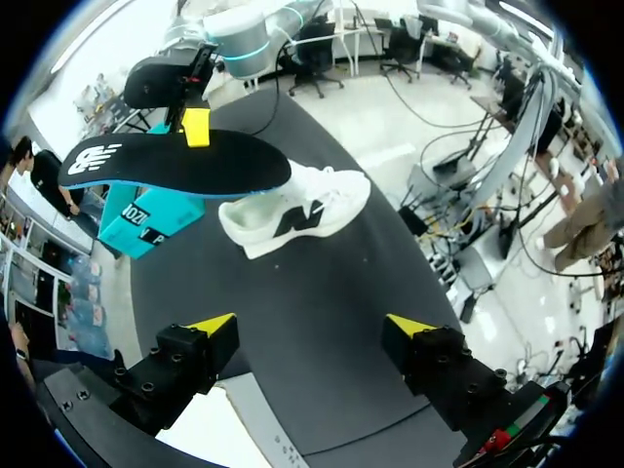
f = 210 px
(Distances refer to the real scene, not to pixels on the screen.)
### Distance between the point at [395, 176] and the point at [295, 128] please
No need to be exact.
approx. 105 cm

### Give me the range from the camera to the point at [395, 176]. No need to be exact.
approx. 138 cm

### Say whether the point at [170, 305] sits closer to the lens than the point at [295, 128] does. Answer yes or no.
yes

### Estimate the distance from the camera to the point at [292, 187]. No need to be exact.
approx. 31 cm

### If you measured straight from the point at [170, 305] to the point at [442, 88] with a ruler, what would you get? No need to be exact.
approx. 377 cm

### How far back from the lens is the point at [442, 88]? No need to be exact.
approx. 204 cm

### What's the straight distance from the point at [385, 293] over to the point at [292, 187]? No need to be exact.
approx. 24 cm

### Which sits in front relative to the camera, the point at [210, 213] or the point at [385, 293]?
the point at [385, 293]

